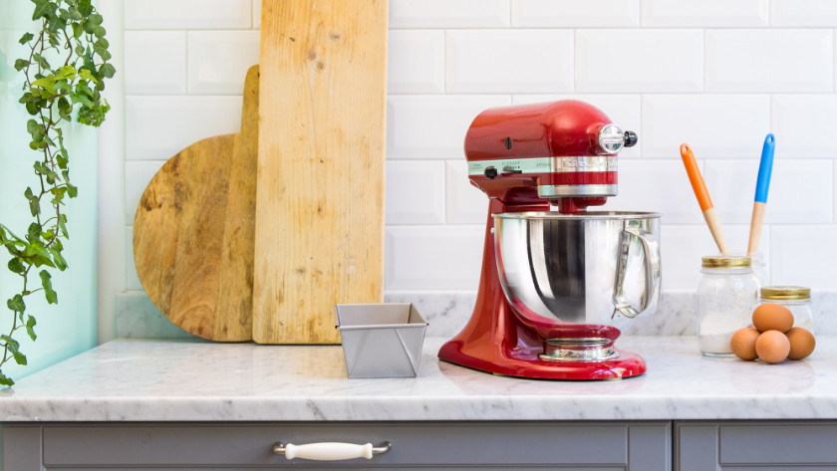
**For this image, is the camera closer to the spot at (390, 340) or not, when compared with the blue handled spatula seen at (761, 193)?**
yes

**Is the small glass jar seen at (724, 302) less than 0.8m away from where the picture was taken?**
no

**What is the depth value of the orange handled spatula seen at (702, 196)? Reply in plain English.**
The orange handled spatula seen at (702, 196) appears at a camera distance of 1.80m.

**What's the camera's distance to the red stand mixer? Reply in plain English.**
The red stand mixer is at a depth of 1.48m.

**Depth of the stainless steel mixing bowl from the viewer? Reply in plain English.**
From the viewpoint of this photo, the stainless steel mixing bowl is 1.47m away.

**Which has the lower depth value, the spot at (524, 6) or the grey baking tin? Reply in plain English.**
Comparing the spot at (524, 6) and the grey baking tin, the smaller distance from the camera belongs to the grey baking tin.

